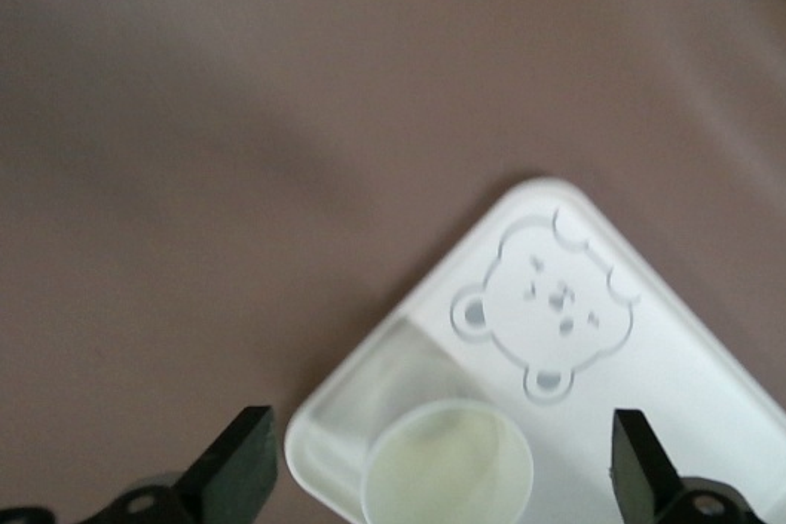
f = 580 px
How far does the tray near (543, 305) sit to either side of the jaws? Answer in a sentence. Taken left-right from the claw, the tray near (543, 305) is located 1.8 inches to the right.
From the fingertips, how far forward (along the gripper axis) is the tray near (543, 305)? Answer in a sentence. The remaining forward travel before the fingers are even with the tray near (543, 305) is 6.7 inches.
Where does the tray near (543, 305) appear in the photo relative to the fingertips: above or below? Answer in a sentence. The tray near (543, 305) appears above the fingertips in the photo.
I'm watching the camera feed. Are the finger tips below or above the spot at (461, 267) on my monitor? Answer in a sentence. In the image, the finger tips are below the spot at (461, 267).
